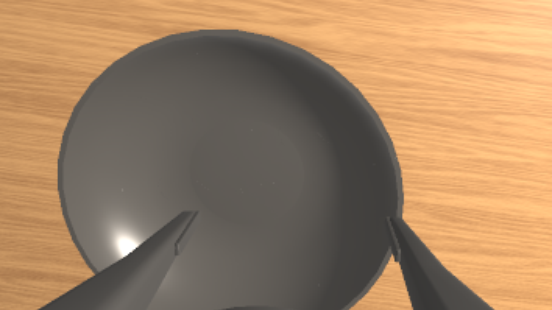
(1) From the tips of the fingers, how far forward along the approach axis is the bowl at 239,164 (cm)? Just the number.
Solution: 6.2
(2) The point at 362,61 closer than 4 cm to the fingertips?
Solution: No.
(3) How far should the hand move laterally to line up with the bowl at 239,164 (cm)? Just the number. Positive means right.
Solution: -3.8
